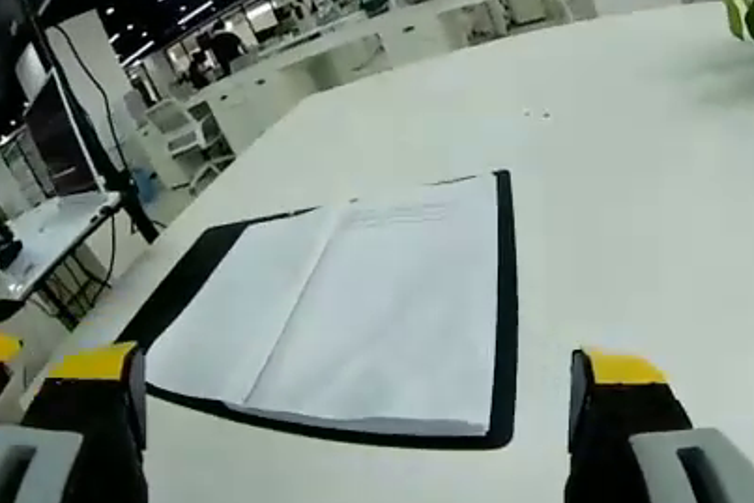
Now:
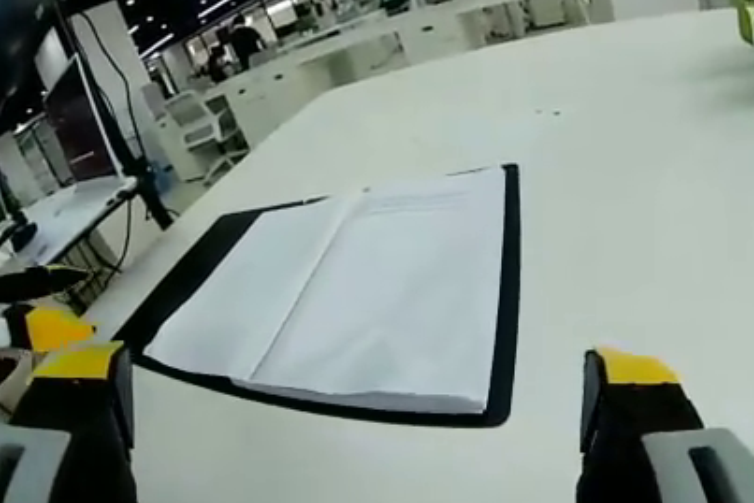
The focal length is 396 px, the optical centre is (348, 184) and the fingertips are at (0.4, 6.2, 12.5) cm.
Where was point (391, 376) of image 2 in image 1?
[390, 398]
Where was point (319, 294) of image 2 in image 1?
[311, 312]
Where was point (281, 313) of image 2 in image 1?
[273, 331]
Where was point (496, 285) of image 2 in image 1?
[493, 298]
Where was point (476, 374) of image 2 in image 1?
[476, 395]
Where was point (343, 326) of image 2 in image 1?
[338, 346]
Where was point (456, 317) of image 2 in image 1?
[454, 335]
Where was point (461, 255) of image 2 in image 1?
[454, 267]
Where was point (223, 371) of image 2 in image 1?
[217, 394]
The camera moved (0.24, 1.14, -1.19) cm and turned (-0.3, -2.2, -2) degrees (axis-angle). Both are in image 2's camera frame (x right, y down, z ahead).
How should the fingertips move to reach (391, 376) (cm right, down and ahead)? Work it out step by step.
In image 1: (390, 398)
Lens distortion: too large to triangulate
Depth by eye ≈ 24.7 cm
Right of the camera ≈ 3.0 cm
Down from the camera ≈ 13.2 cm
Offset = (right, down, depth) − fingertips = (3.0, 13.2, 24.7) − (0.4, 6.2, 12.5) = (2.6, 7.0, 12.2) cm
Between the fingers? no
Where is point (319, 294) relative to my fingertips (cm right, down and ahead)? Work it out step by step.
In image 1: (311, 312)
Lens distortion: too large to triangulate
Depth by eye ≈ 36.7 cm
Right of the camera ≈ -2.8 cm
Down from the camera ≈ 10.5 cm
Offset = (right, down, depth) − fingertips = (-2.8, 10.5, 36.7) − (0.4, 6.2, 12.5) = (-3.2, 4.3, 24.2) cm
Between the fingers? no
